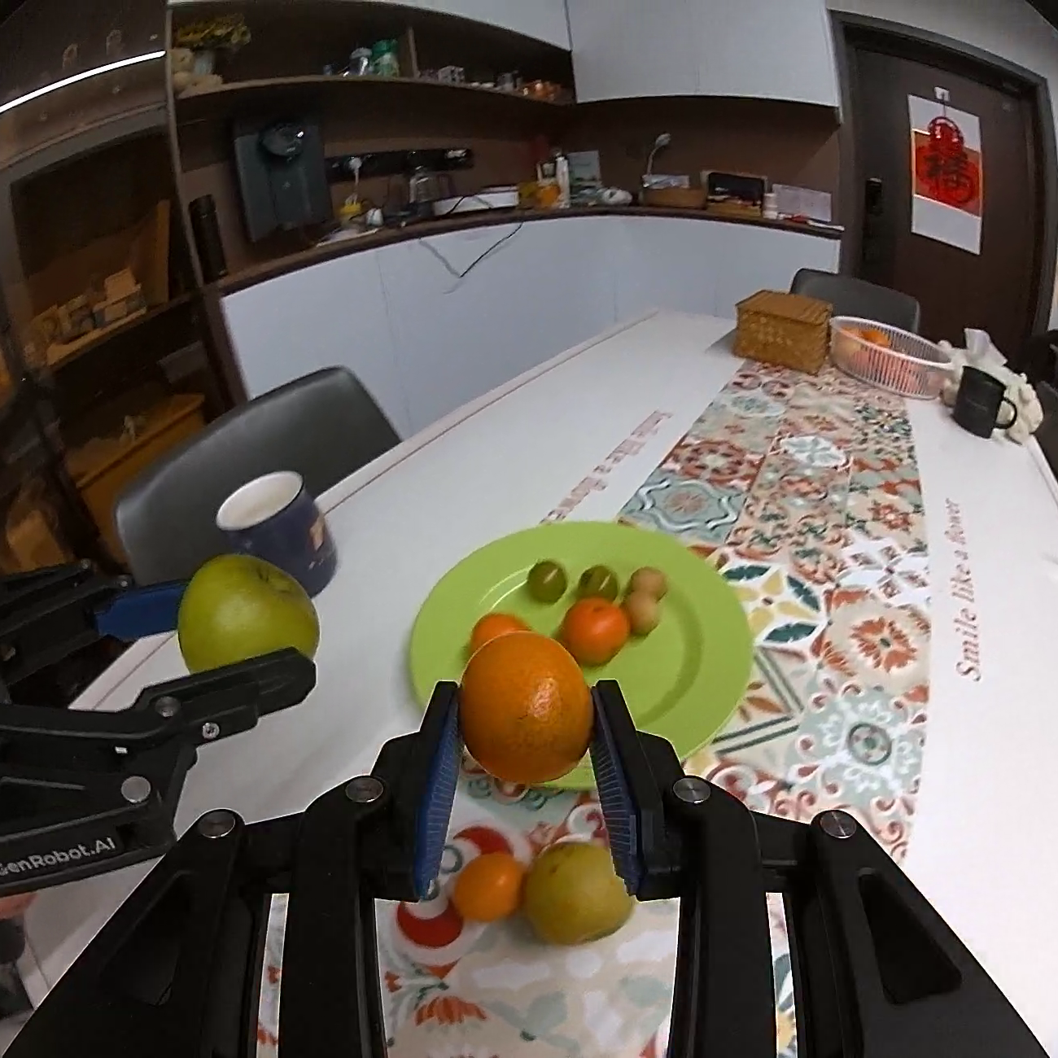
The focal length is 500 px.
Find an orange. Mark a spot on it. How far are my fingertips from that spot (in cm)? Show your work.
Where the fingertips would meet: at (530, 699), depth ≈ 12.9 cm
Orange: at (526, 705), depth ≈ 9.5 cm
Ahead = object depth - fingertip depth = 9.5 - 12.9 = -3.4 cm
Right of the fingertips ≈ -0.1 cm
Down from the fingertips ≈ -0.8 cm
Straight-line distance = √(ahead² + right² + down²) = √((-3.4)² + (-0.1)² + (-0.8)²) = 3.5 cm
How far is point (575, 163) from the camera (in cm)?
175.2
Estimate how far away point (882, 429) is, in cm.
54.2
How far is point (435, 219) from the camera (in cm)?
118.2
